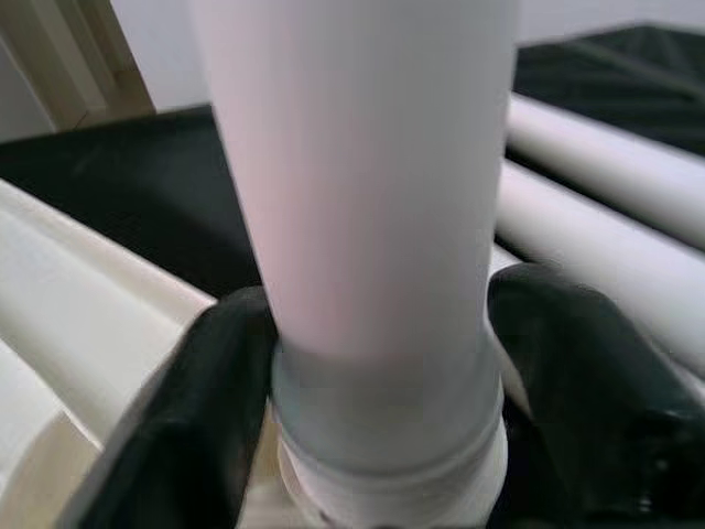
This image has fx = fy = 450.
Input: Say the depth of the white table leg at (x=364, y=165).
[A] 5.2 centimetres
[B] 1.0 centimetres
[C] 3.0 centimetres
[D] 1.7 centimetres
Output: [A] 5.2 centimetres
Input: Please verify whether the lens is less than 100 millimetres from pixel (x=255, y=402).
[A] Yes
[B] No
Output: [A] Yes
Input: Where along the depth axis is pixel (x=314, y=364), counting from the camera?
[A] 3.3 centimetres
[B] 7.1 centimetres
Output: [B] 7.1 centimetres
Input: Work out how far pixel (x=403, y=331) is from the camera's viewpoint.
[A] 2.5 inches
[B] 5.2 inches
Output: [A] 2.5 inches
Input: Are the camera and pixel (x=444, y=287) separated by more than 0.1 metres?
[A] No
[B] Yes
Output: [A] No
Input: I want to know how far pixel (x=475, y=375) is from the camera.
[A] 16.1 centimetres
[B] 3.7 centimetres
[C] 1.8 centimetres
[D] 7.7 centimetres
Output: [D] 7.7 centimetres
